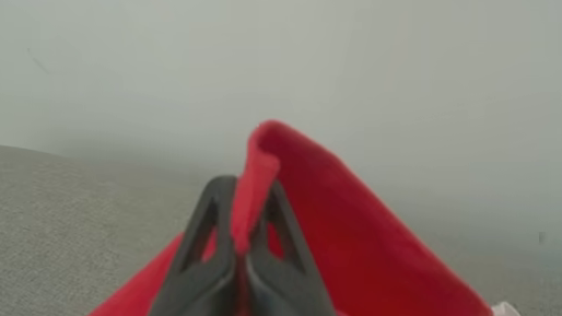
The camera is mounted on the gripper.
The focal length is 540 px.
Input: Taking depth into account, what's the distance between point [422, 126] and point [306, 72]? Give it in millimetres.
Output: 89
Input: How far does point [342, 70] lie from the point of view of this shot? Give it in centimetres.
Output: 37.3
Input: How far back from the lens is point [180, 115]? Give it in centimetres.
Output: 44.2
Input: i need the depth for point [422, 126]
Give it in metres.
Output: 0.376
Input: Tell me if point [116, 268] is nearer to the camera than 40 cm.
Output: Yep.
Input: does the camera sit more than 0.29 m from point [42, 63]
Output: Yep.
